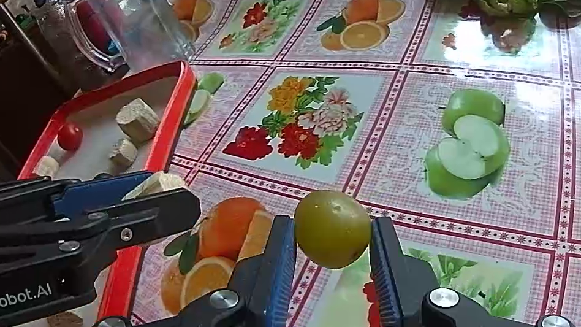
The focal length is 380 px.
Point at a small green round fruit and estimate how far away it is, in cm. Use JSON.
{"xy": [333, 228], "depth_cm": 11.5}
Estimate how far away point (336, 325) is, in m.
0.165
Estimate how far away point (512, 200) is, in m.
0.184
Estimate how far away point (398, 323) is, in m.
0.072
